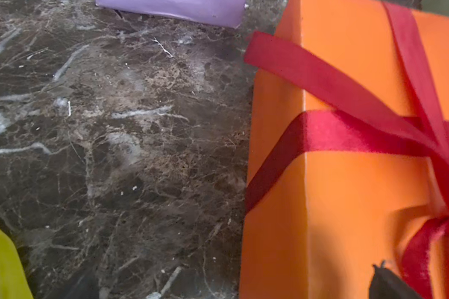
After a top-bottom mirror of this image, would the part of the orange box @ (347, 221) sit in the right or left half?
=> right
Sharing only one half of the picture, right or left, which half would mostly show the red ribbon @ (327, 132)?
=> right
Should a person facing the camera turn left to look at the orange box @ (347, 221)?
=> yes
